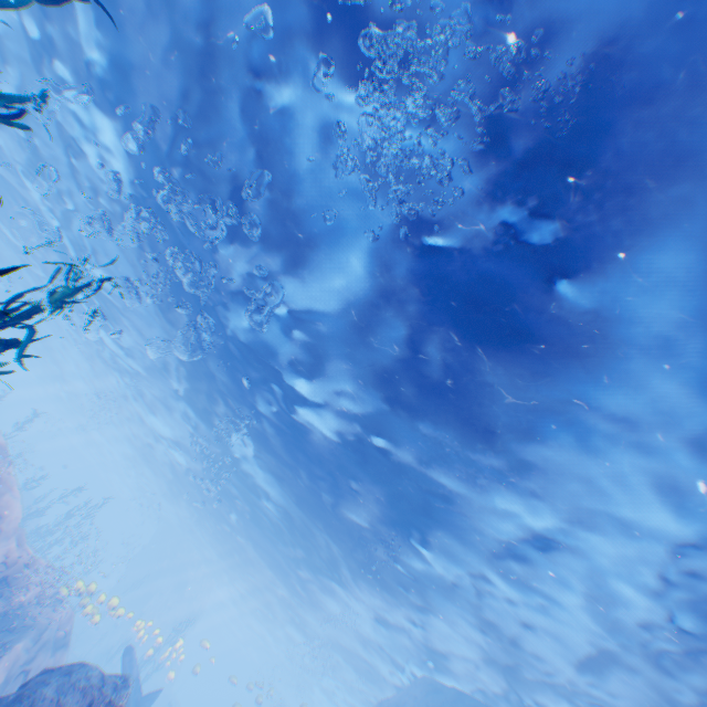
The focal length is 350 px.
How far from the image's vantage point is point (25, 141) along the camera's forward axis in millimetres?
16469

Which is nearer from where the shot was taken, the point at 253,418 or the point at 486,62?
the point at 486,62

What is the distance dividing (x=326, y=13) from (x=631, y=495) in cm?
1129

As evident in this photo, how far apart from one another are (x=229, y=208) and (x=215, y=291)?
11.7ft

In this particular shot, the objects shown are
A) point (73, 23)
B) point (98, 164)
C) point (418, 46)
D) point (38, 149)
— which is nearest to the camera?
point (418, 46)

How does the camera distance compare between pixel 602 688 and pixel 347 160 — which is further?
pixel 602 688

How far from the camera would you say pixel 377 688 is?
26609mm

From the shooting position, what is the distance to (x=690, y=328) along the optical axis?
5602 mm

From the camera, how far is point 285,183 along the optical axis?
29.1 ft

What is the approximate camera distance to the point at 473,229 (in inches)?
267

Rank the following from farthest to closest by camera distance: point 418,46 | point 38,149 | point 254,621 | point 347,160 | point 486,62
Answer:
1. point 254,621
2. point 38,149
3. point 347,160
4. point 418,46
5. point 486,62

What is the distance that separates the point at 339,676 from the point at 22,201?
4366cm

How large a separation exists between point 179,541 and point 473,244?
5172cm

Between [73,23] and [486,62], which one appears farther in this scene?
[73,23]

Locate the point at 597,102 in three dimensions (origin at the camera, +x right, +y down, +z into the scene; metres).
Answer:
(3.45, -3.55, 5.00)

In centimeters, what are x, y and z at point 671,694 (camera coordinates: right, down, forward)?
(861, 924, 959)

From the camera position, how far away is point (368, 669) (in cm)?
2556

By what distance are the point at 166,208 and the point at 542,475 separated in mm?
14322

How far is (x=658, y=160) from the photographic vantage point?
4.92 m

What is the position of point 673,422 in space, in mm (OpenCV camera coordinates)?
(5778, 1247, 6387)

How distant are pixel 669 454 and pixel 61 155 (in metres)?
22.8

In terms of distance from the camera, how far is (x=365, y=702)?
3102cm

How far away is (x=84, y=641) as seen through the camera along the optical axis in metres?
35.2
